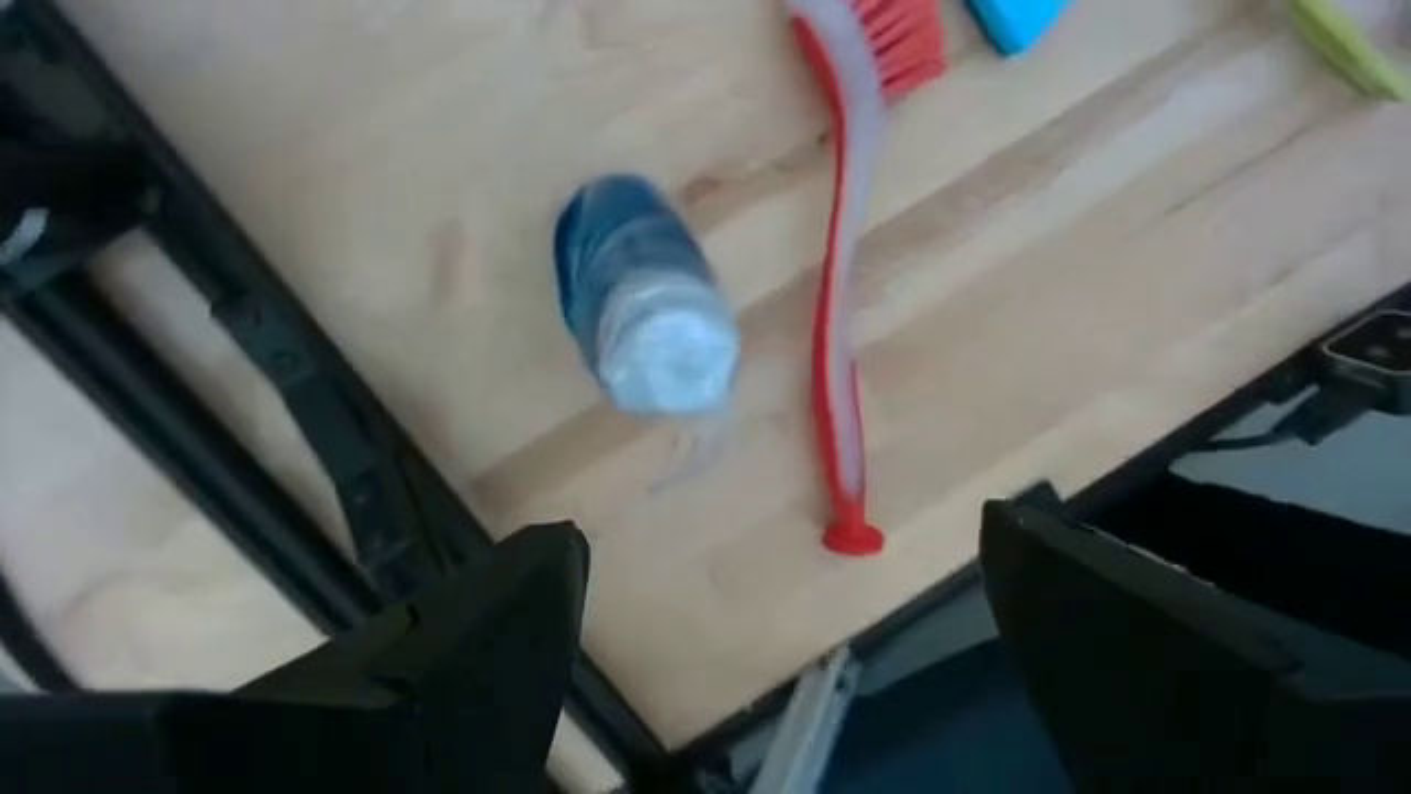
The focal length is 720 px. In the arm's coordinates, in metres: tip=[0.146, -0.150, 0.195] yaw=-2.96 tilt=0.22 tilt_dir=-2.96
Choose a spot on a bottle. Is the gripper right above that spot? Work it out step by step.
Bottle: pixel (649, 316)
Where the gripper would land: (628, 288)
Offset right in the image ≈ -0.013 m (as if seen from straight overhead; perspective puts the point's pixel right of the landing spot)
Offset up in the image ≈ 0.024 m (as if seen from straight overhead; perspective puts the point's pixel below the landing spot)
Image right, in the arm's axes = (cos(yaw), sin(yaw)) = (cos(-2.96), sin(-2.96)) = (-0.984, -0.181)
Image up, in the arm's axes = (-sin(yaw), cos(yaw)) = (0.181, -0.984)
Move = offset right * image right + offset up * image up = -0.013 * (-0.984, -0.181) + 0.024 * (0.181, -0.984) = (0.017, -0.021) m
Target = tip + move = (0.146, -0.150) + (0.017, -0.021) = (0.163, -0.171) m
Length of the move = sqrt(0.017^2 + (-0.021)^2) = 0.027 m
Lined up (within 0.02 m)? 0.027 >= 0.02, so no
